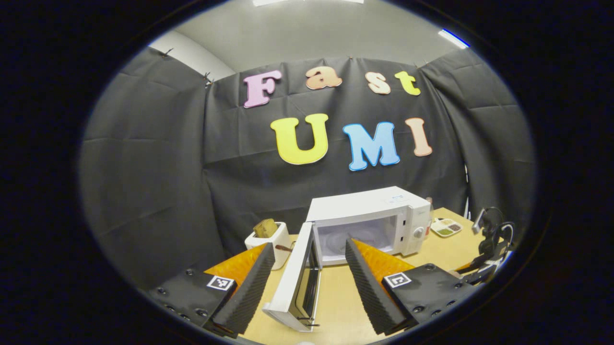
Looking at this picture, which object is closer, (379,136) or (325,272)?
(325,272)

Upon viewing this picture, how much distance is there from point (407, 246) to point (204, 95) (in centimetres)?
162.6

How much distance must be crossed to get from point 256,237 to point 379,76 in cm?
147.5

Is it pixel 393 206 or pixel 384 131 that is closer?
pixel 393 206

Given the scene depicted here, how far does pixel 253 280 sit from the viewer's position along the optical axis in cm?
7.4

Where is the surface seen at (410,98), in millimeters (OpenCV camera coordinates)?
(836, -688, 876)

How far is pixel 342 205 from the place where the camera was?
22.47 inches

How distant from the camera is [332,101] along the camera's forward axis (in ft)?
2.957

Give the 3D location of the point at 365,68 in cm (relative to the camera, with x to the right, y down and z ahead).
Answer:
(48.3, -97.4, 89.0)

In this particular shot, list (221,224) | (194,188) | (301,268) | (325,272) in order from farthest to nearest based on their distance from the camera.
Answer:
1. (221,224)
2. (194,188)
3. (325,272)
4. (301,268)

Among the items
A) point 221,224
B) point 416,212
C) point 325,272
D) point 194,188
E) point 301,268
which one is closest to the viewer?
point 301,268

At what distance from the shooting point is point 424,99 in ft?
2.780

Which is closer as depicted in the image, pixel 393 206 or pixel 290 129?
pixel 393 206

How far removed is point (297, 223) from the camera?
2.906 feet

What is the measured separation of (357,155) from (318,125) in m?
0.318

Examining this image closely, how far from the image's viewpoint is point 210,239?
0.717m

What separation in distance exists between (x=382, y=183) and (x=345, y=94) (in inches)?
28.79

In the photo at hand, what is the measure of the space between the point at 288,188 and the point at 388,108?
93.5cm

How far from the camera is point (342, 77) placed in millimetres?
899

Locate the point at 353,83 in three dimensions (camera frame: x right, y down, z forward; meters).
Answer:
(0.343, -0.755, 0.895)

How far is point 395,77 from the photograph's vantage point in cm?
87.8

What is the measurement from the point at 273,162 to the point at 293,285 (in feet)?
2.535

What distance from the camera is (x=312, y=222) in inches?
18.33
